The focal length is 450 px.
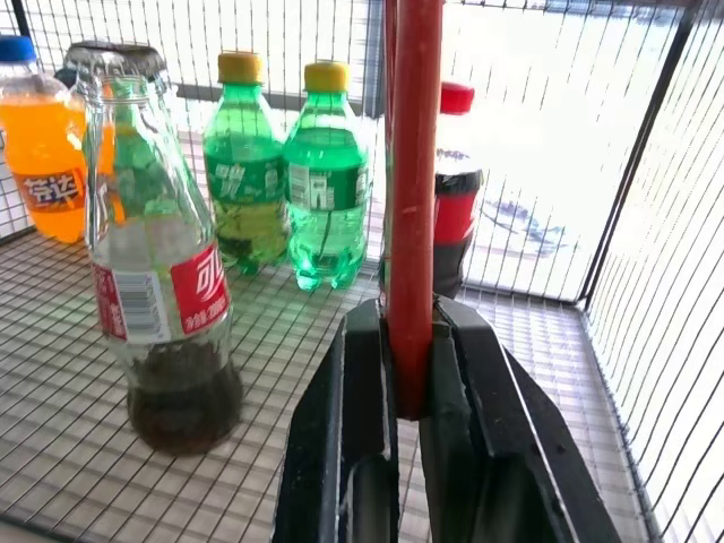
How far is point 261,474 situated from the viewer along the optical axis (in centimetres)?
21.5

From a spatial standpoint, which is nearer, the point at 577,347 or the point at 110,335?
the point at 110,335

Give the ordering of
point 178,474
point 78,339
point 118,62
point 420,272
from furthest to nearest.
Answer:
point 78,339 > point 178,474 > point 118,62 > point 420,272

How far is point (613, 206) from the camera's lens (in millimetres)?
325

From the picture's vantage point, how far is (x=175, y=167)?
0.183 metres

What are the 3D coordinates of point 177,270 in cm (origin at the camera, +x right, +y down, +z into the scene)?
(-7.6, 0.0, 18.6)

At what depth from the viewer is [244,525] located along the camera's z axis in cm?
19.2

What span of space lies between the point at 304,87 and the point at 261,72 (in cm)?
3.7

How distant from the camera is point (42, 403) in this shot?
0.237 metres

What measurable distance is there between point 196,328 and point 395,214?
0.498 ft

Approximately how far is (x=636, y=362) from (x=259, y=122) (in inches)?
11.78

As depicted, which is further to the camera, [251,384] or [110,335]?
[251,384]

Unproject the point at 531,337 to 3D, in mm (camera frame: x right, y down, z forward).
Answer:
(123, 48, 315)

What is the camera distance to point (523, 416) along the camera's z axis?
61mm

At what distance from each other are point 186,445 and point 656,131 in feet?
1.084

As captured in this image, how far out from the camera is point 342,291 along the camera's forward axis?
35.6cm

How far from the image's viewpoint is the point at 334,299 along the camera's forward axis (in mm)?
346

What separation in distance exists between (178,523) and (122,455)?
1.93 inches

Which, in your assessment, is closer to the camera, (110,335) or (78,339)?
(110,335)

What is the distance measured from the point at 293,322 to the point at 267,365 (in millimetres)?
47

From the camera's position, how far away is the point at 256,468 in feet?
0.712

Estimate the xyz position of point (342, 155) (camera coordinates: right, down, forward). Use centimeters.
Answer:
(-1.0, -7.6, 29.5)

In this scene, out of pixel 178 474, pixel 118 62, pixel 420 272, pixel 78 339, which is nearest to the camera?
pixel 420 272
